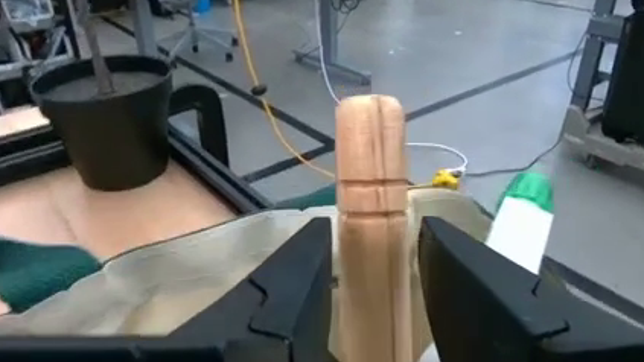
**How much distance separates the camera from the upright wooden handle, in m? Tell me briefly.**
Roughly 0.11 m.

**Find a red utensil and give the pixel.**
I don't see a red utensil.

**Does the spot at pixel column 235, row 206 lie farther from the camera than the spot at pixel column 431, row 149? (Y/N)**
N

